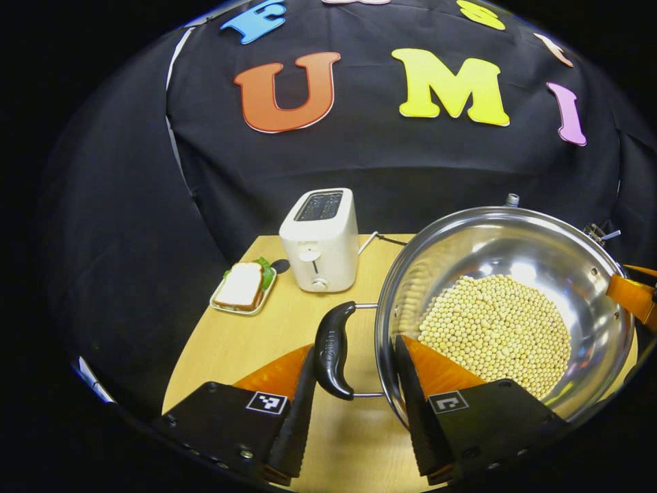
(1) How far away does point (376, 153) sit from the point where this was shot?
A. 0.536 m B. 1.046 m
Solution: A
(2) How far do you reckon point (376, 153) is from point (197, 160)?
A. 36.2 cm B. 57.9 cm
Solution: B
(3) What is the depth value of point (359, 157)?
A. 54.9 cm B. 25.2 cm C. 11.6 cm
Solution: A
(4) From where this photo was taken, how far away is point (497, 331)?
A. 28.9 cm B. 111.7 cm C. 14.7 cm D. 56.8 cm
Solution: C
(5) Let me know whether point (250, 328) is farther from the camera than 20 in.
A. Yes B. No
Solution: B
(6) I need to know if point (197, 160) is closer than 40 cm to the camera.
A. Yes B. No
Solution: B
